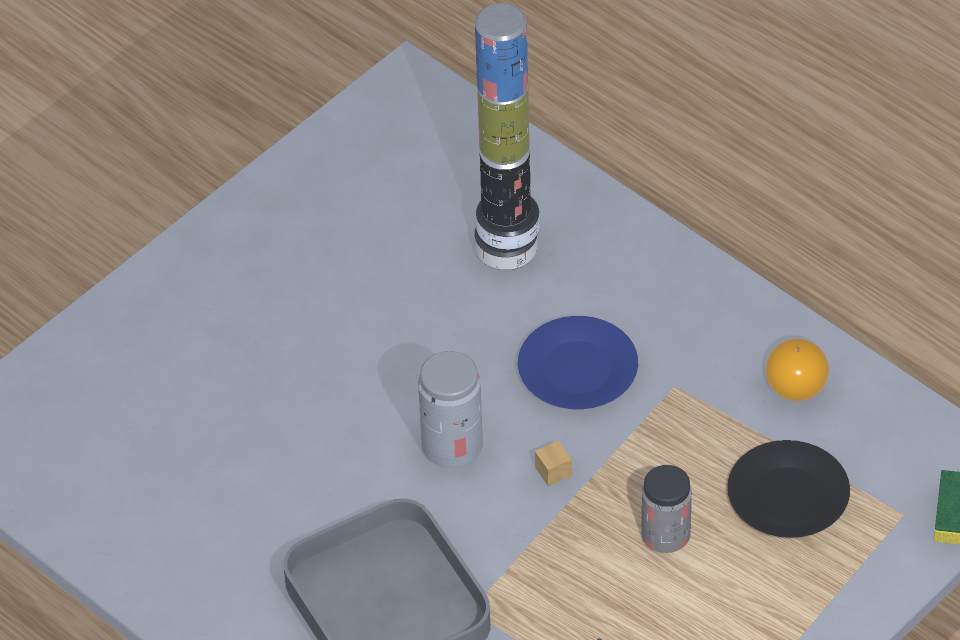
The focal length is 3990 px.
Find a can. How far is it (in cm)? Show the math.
Location: (503, 128)
Endpoints: (479, 126), (528, 125)
Apparent span = √((528 − 479)² + (126 − 125)²) = 49 px
Actual span ≈ 6.4 cm
Distance = focal length × actual span ÷ apparent span = 3990 × 6.4 ÷ 49 = 521.1 cm
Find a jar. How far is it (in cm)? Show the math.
Location: (666, 509)
Endpoints: (642, 508), (690, 509)
Apparent span = √((690 − 642)² + (509 − 508)²) = 48 px
Actual span ≈ 6.0 cm
Distance = focal length × actual span ÷ apparent span = 3990 × 6.0 ÷ 48 = 498.8 cm
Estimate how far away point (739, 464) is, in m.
5.12
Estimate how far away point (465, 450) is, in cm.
512.4
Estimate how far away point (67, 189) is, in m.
6.36
